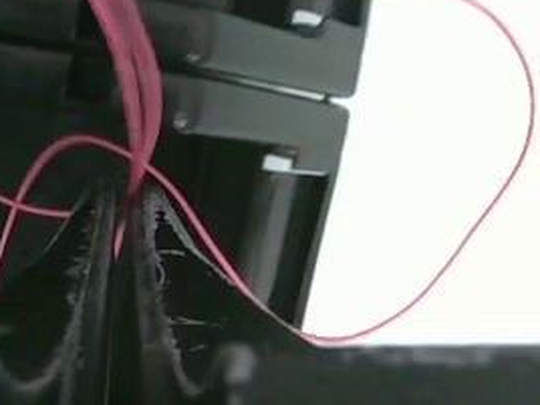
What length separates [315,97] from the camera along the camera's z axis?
0.464 feet

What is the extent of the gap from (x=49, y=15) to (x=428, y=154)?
122 millimetres

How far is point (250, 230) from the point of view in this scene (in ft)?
0.49

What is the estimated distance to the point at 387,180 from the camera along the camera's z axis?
0.699ft

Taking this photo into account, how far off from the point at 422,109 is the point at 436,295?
0.160 ft

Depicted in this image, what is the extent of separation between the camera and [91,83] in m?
0.12

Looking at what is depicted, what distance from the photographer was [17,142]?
190 millimetres

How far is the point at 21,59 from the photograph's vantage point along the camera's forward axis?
0.12 meters

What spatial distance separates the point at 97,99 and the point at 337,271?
10.7 centimetres

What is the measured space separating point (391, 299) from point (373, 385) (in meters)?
0.18

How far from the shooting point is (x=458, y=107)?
21.3 cm

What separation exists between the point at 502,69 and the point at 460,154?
0.080 feet

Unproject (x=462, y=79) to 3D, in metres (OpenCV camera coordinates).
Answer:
(0.049, -0.032, 0.212)

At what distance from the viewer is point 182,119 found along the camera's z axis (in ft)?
0.42

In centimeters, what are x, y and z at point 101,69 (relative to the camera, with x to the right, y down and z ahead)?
(-2.7, -2.1, 12.2)

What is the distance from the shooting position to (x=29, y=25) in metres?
0.12

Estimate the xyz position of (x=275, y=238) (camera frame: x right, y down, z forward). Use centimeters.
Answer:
(0.0, 0.6, 14.9)
